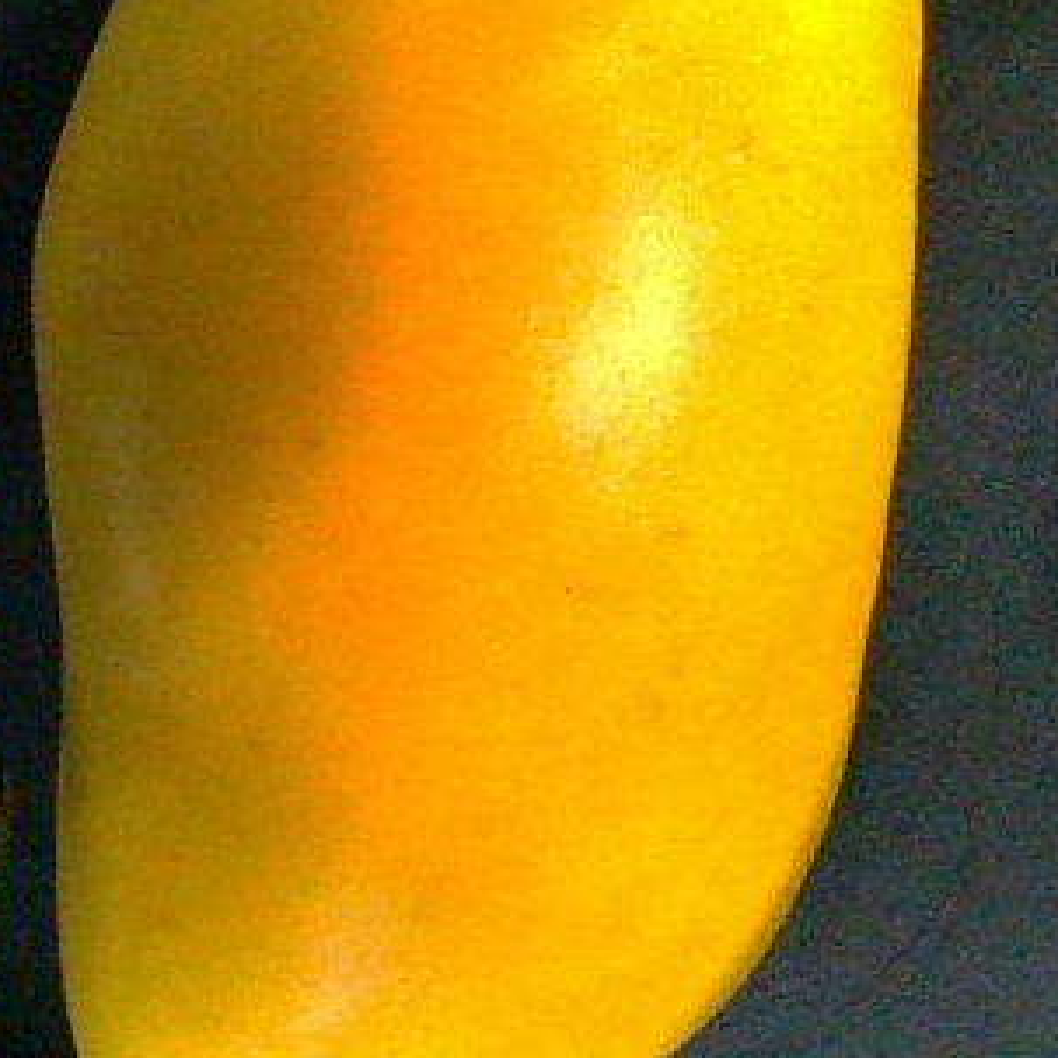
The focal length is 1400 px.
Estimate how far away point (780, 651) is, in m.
0.08
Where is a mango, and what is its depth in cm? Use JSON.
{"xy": [487, 427], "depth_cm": 7.6}
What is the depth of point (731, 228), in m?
0.07
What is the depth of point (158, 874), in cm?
8.8
